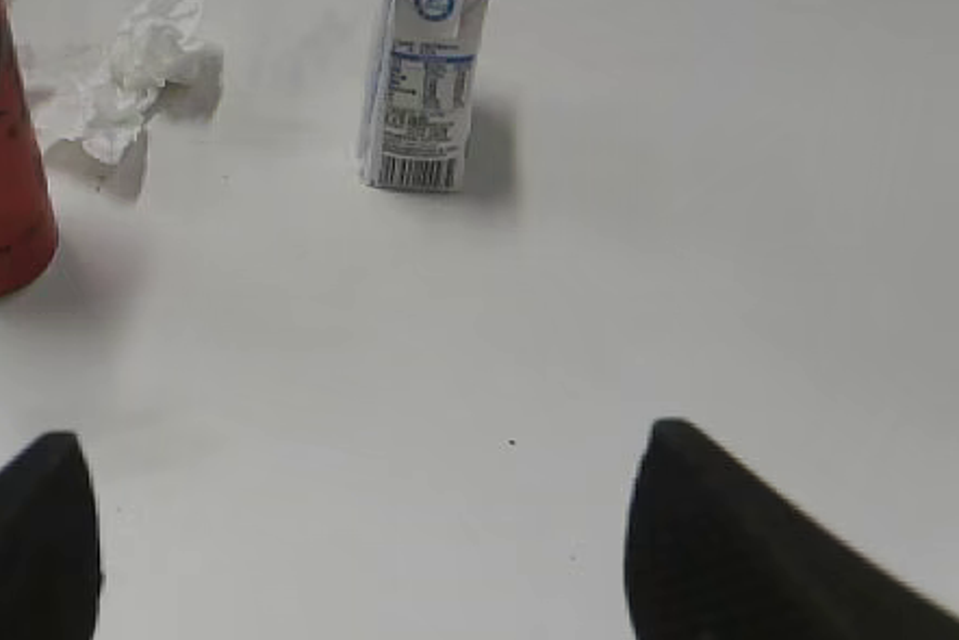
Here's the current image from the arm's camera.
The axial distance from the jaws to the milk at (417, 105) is 29 centimetres.
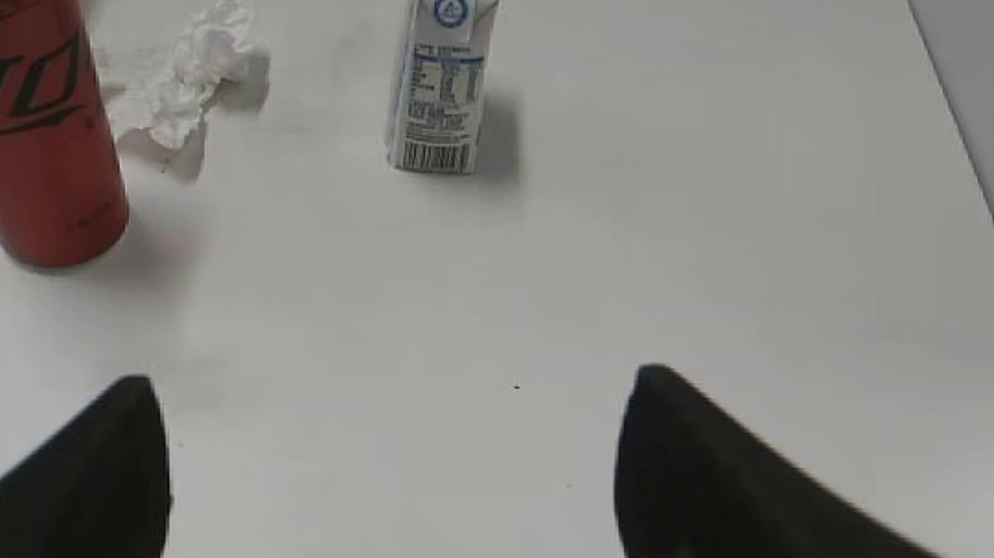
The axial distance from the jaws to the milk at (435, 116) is 29 centimetres.
